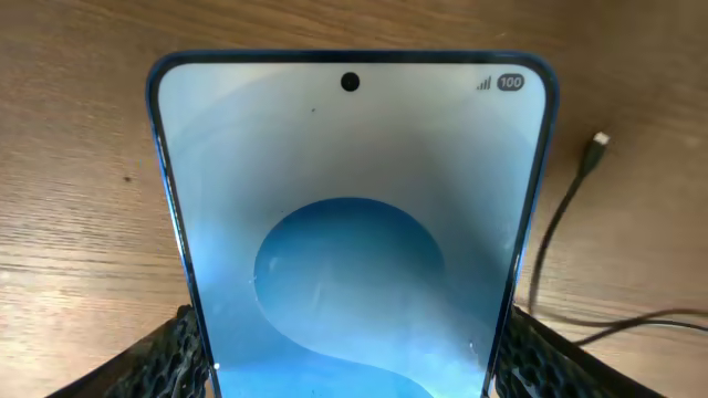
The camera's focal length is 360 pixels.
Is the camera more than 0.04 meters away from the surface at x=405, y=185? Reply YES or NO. YES.
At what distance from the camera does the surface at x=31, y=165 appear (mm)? Approximately 208 millimeters.
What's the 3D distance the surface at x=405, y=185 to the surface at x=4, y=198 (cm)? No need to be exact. Approximately 26 centimeters.
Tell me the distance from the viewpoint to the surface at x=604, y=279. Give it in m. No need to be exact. Approximately 0.29 meters.
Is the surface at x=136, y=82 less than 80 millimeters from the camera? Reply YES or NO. NO.
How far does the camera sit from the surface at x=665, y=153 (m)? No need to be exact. Approximately 0.25 meters.
